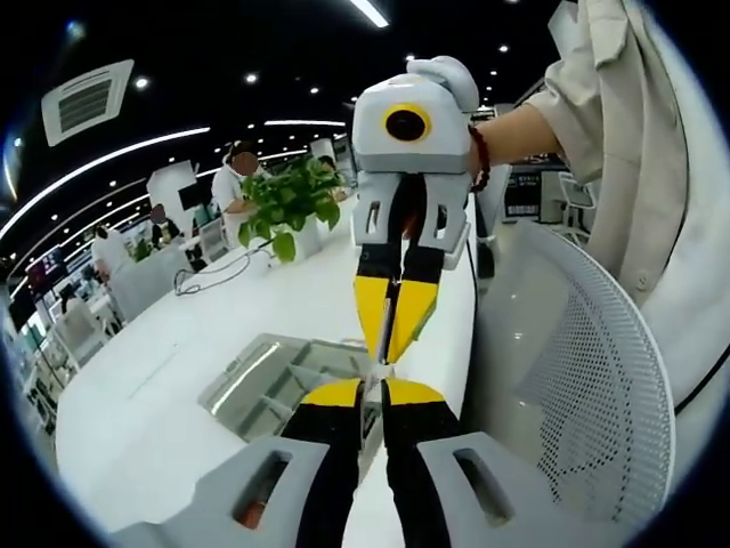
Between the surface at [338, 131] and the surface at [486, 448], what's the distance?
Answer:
~622.5 cm
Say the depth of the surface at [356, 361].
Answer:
~27.4 cm
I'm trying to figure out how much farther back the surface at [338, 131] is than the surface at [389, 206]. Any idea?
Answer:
~497.6 cm
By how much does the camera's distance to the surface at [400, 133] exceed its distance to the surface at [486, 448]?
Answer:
~7.6 cm
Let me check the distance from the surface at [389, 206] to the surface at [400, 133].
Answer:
~4.9 cm
